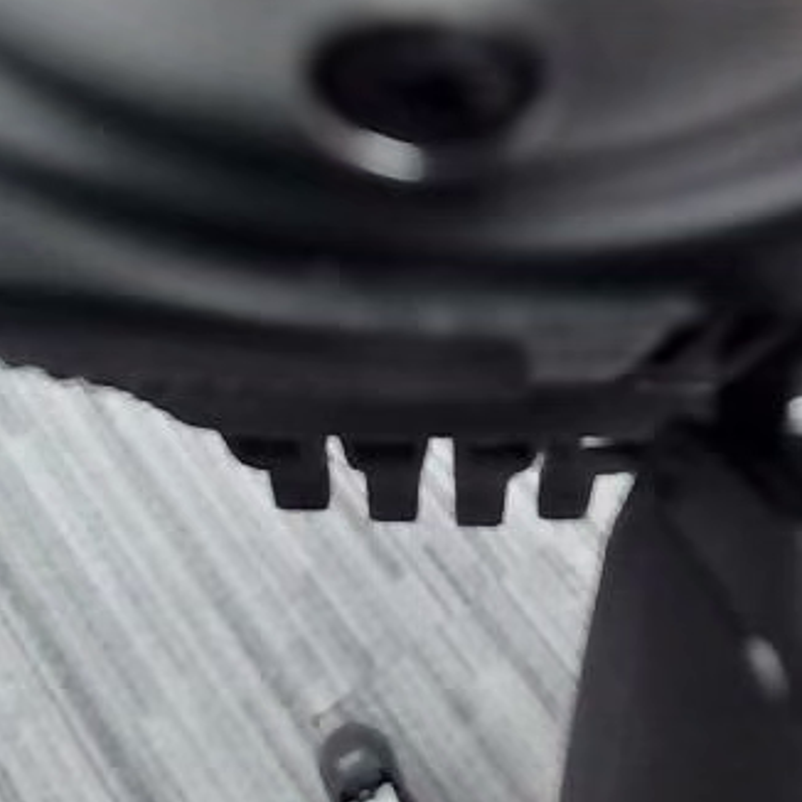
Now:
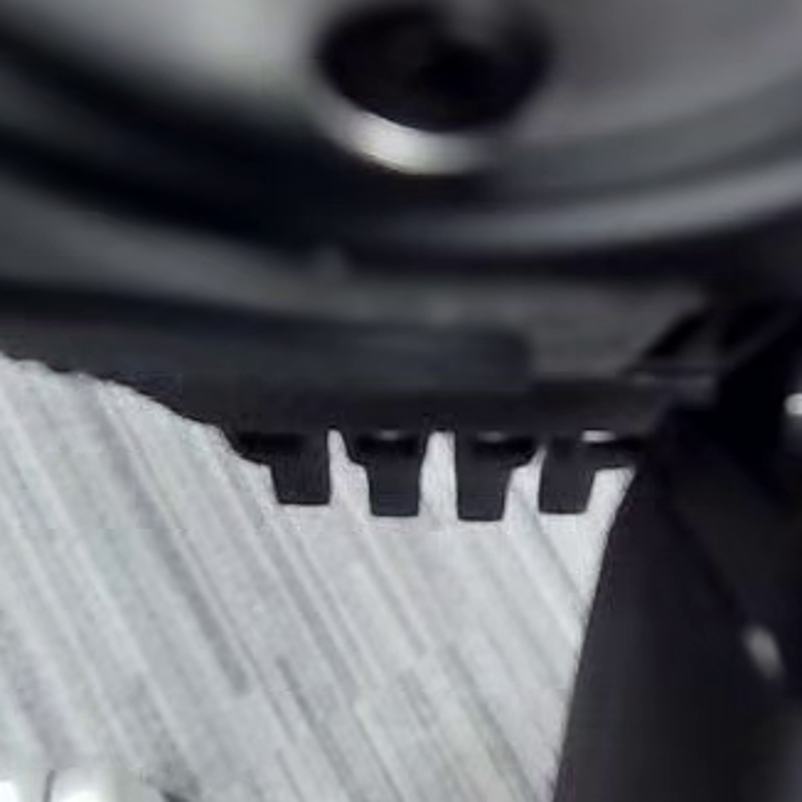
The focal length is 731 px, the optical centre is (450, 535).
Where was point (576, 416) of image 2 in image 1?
on the gripper
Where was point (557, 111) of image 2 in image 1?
moved
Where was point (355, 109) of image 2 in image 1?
moved
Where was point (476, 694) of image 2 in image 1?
hidden
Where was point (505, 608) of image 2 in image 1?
hidden
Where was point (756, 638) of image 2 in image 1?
on the gripper
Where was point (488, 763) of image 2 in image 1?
hidden
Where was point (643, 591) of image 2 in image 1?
on the gripper
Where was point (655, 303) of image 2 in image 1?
on the gripper
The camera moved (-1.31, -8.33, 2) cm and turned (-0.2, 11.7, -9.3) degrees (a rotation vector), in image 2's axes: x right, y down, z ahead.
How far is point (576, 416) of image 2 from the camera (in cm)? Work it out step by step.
Same point in image 1: it moves with the camera, so can't triangulate
Depth by eye ≈ 7.7 cm
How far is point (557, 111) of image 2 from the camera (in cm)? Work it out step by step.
Same point in image 1: it moved, so can't triangulate
Depth by eye ≈ 4.3 cm
